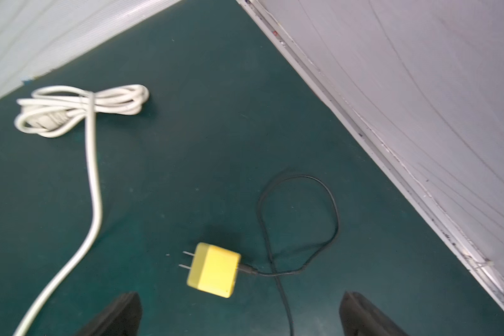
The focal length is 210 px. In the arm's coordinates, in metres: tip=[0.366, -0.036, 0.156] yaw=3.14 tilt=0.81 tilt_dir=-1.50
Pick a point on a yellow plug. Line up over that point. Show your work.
Yellow plug: at (212, 277)
Going straight down, the gripper lands at: (243, 284)
Offset right in the image ≈ -0.030 m
Offset up in the image ≈ 0.008 m
Image right, in the arm's axes = (cos(yaw), sin(yaw)) = (cos(3.14), sin(3.14)) = (-1.000, 0.002)
Image up, in the arm's axes = (-sin(yaw), cos(yaw)) = (-0.002, -1.000)
Move = offset right · image right + offset up · image up = -0.030 · (-1.000, 0.002) + 0.008 · (-0.002, -1.000) = (0.030, -0.008) m
Goal = tip + move = (0.366, -0.036) + (0.030, -0.008) = (0.396, -0.044) m
Distance to move = √(0.030² + (-0.008)²) = 0.031 m
Lined up before the move (within 0.02 m)? 0.031 ≥ 0.02, so no
